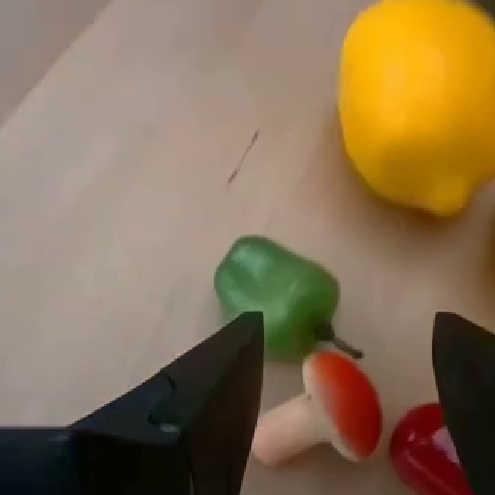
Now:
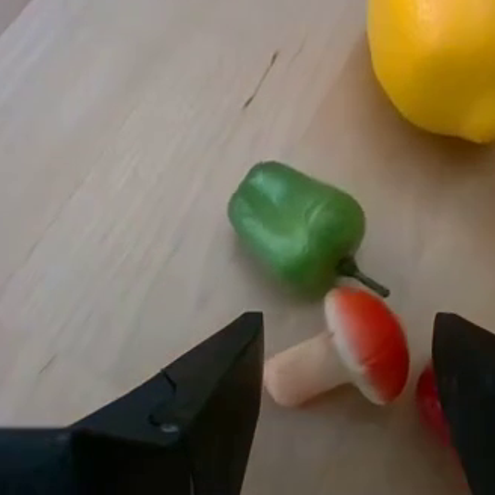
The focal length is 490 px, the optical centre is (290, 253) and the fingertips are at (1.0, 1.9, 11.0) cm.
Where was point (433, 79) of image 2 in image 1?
[399, 158]
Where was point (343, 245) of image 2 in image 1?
[319, 312]
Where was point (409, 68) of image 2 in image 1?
[378, 149]
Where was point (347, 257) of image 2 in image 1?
[324, 323]
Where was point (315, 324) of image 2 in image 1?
[294, 386]
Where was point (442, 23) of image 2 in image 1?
[405, 112]
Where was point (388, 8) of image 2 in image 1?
[358, 95]
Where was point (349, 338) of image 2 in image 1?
[325, 399]
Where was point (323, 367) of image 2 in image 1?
[301, 427]
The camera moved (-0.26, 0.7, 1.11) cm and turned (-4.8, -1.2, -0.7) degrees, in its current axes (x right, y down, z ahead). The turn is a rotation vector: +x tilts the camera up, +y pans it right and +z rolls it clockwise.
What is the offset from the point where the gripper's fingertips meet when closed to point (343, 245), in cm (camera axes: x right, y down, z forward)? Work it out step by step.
In image 1: (319, 312)
Lens distortion: small
Corrected for the turn = (319, 312) rotated by (4.8, 1.2, 0.7) degrees = (329, 271)
Disparity in y = 271 - 245 = 26 px
Pixels from centre = 271 - 253 = 18 px
Depth = (focal length * move down - pixels from centre * move ahead) / disparity = (490 * 0.7 - 18 * 1.11) / 26 = (343 - 19.98) / 26 = 323.02 / 26 = 12.4 cm
Right of the camera = (x - centre x) * depth / focal length = (343 - 290) * 12.4 / 490 = 1.3 cm
Down from the camera = (y - centre y) * depth / focal length = (245 - 253) * 12.4 / 490 = -0.2 cm
From the fingertips = (right, down, depth) - fingertips = (1.3, -0.2, 12.4) - (1.0, 1.9, 11.0) = (0.3, -2.1, 1.4) cm
Between the fingers? no
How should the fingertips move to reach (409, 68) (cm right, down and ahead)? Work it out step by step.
In image 1: (378, 149)
Lens distortion: small
Corrected for the turn = (378, 149) rotated by (4.8, 1.2, 0.7) degrees = (392, 106)
Disparity in y = 106 - 68 = 38 px
Pixels from centre = 106 - 253 = -147 px
Depth = (focal length * move down - pixels from centre * move ahead) / disparity = (490 * 0.7 - (-147) * 1.11) / 38 = (343 - (-163.17)) / 38 = 506.17 / 38 = 13.3 cm
Right of the camera = (x - centre x) * depth / focal length = (409 - 290) * 13.3 / 490 = 3.2 cm
Down from the camera = (y - centre y) * depth / focal length = (68 - 253) * 13.3 / 490 = -5.0 cm
From the fingertips = (right, down, depth) - fingertips = (3.2, -5.0, 13.3) - (1.0, 1.9, 11.0) = (2.2, -6.9, 2.3) cm
Between the fingers? no
